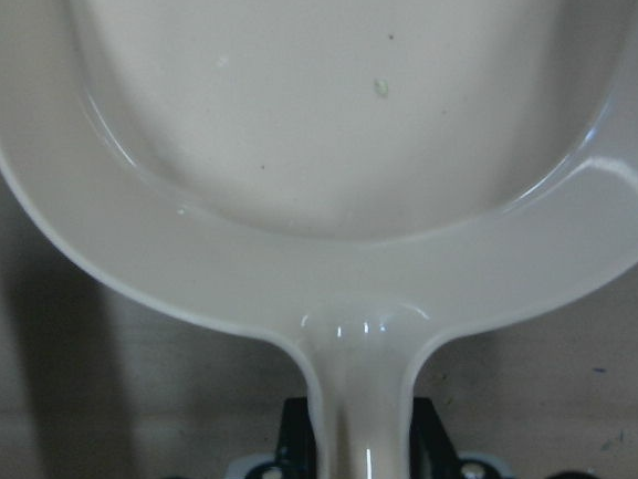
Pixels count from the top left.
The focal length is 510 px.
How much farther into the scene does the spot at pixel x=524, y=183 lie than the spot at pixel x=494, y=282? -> 37 millimeters.
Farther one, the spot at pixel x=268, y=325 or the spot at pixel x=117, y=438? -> The spot at pixel x=117, y=438.
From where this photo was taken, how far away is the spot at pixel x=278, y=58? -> 200 millimeters.
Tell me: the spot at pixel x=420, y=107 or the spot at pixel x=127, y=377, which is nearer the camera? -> The spot at pixel x=420, y=107.
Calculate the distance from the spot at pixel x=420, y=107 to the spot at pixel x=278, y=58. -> 59 millimeters.
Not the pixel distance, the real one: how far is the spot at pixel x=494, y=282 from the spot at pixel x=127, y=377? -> 203 millimeters.
